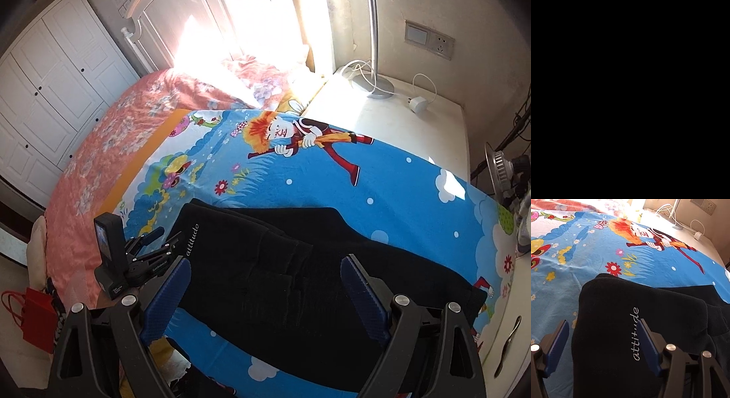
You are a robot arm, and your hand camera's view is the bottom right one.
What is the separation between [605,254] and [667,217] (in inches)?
21.58

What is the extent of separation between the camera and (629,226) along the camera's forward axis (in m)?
0.366

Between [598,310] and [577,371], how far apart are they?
0.073 meters

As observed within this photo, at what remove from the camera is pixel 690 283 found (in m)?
0.303

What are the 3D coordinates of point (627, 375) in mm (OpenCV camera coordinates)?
(1, 80, 121)

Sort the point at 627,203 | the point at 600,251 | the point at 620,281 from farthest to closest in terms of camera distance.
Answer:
1. the point at 627,203
2. the point at 600,251
3. the point at 620,281

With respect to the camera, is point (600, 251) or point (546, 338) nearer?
point (546, 338)

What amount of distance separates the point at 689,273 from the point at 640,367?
0.283 m

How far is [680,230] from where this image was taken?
23.20 inches

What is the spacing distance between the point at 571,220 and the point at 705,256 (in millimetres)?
505

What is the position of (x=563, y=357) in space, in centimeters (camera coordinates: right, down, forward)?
(-8.5, 8.0, 14.5)

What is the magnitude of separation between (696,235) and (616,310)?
663 mm

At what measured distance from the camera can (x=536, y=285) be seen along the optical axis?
18.7 cm

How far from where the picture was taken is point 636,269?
26.9 centimetres

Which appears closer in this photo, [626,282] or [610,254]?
[626,282]

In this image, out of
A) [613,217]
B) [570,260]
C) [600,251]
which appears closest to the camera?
[570,260]

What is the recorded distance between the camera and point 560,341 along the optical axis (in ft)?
0.288

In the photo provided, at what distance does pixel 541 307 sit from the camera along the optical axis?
0.560 ft

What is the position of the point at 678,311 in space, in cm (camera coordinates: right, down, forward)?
(7.2, 1.9, 18.6)

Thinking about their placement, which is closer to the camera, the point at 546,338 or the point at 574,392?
the point at 546,338

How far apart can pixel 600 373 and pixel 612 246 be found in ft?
0.865

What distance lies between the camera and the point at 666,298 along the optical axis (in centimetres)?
18.8

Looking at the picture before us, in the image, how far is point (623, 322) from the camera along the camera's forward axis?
0.148 m
